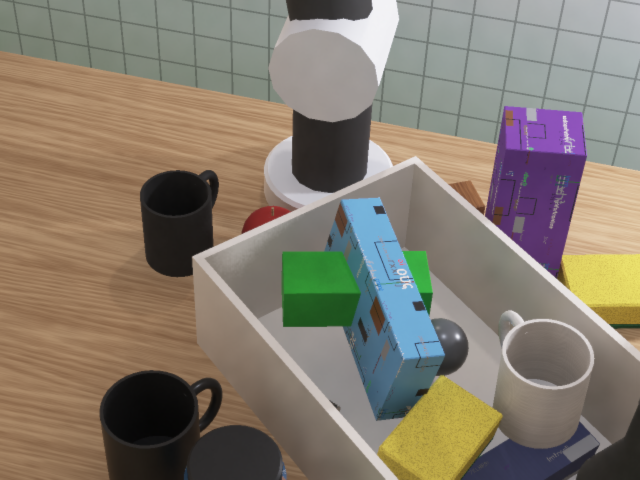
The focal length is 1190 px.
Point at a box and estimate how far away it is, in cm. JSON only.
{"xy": [385, 311], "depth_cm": 100.0}
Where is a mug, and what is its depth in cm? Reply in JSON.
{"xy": [182, 231], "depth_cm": 118.9}
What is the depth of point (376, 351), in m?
1.022
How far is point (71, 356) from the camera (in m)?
1.152
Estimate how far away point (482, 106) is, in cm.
159.7
